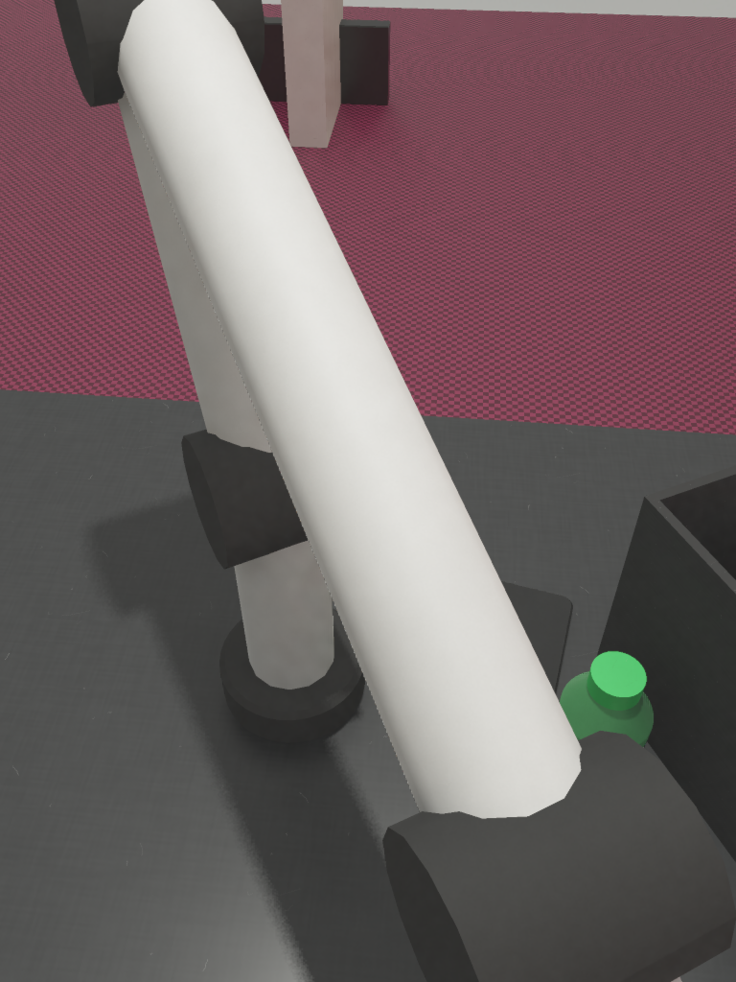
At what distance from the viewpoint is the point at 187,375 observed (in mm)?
2273

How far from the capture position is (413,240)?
108.83 inches

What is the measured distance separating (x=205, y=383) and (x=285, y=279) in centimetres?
13.3

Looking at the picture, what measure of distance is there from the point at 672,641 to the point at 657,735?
0.082 m

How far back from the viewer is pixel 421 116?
11.312 ft

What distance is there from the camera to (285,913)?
515 millimetres

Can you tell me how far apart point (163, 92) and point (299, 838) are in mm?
417

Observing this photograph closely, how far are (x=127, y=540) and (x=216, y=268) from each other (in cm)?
41.9

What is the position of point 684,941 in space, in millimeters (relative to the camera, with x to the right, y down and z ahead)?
(90, 128, 257)

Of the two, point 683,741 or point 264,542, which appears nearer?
point 264,542

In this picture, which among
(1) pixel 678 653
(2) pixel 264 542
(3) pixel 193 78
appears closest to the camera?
(3) pixel 193 78

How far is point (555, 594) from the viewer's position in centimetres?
67.3

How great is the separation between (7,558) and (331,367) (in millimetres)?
485

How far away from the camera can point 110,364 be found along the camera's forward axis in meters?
2.305

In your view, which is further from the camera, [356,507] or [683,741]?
[683,741]

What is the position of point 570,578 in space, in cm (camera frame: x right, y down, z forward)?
(15.6, 6.8, 69.4)

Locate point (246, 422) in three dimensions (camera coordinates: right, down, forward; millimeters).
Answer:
(-61, -34, 453)

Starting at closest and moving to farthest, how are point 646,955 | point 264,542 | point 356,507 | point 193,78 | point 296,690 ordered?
1. point 646,955
2. point 356,507
3. point 193,78
4. point 264,542
5. point 296,690

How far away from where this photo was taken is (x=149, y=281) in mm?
2594

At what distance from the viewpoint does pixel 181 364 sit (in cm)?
230.5

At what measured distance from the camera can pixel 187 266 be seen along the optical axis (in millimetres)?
432

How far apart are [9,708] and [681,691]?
0.439m

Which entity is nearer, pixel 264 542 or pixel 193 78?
pixel 193 78
